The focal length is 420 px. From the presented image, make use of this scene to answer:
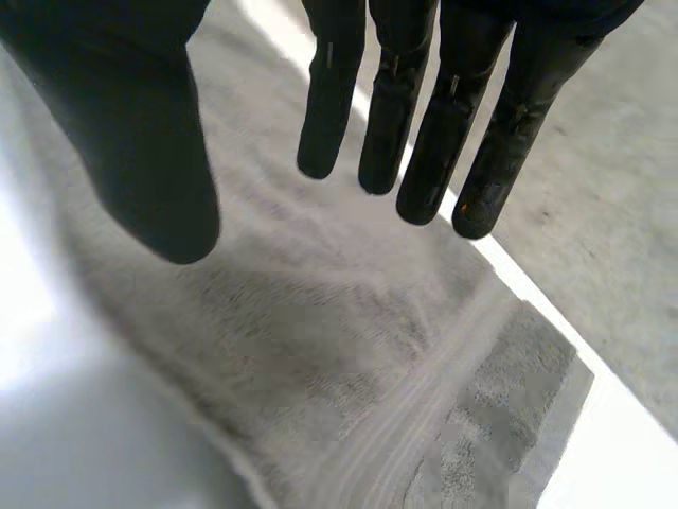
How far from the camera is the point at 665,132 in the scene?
1.687ft

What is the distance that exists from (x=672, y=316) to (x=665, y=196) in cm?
15.5

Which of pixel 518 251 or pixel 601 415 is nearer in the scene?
pixel 601 415

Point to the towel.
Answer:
(350,361)

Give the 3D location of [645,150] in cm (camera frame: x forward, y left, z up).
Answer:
(52.7, -39.6, 12.9)

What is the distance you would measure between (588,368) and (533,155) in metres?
0.30

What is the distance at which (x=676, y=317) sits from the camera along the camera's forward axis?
0.53 meters

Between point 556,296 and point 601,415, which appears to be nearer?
point 601,415

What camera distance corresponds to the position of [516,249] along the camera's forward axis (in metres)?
0.63

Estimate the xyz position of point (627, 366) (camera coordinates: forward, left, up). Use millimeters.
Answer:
(569, -403, -159)

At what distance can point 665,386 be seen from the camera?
0.55 metres

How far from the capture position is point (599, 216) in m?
0.56

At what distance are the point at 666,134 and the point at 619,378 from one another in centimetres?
32.8

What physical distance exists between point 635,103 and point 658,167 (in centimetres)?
8.6

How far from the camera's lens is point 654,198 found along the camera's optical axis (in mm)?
529

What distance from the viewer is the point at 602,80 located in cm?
54.3

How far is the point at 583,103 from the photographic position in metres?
0.56
